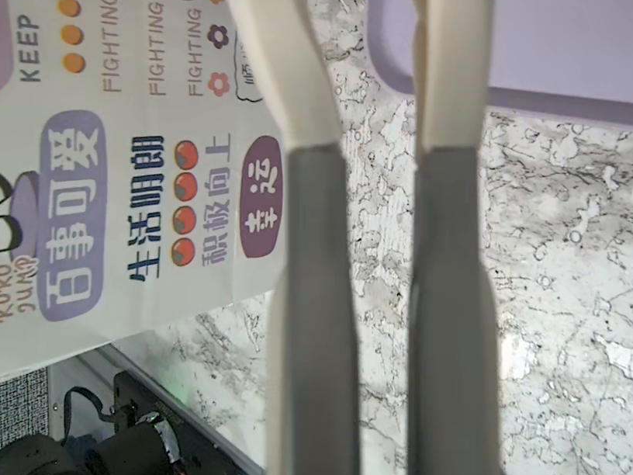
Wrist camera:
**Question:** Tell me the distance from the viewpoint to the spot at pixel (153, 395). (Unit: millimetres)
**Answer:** 555 millimetres

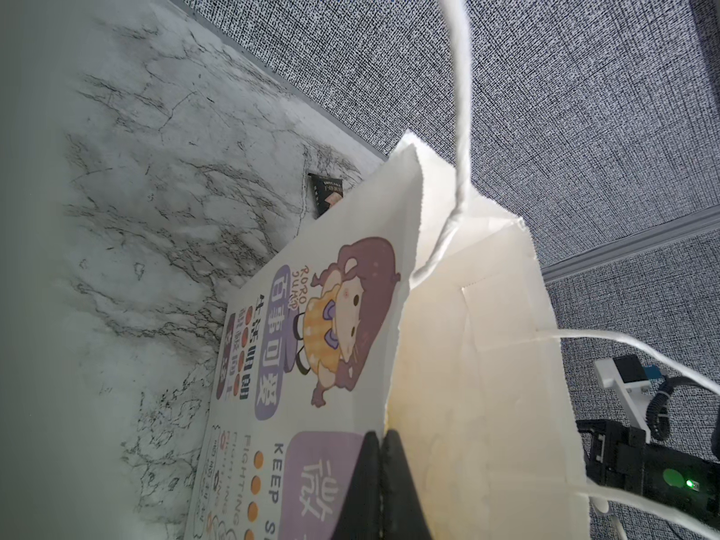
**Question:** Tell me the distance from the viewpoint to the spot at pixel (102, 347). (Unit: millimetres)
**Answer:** 255 millimetres

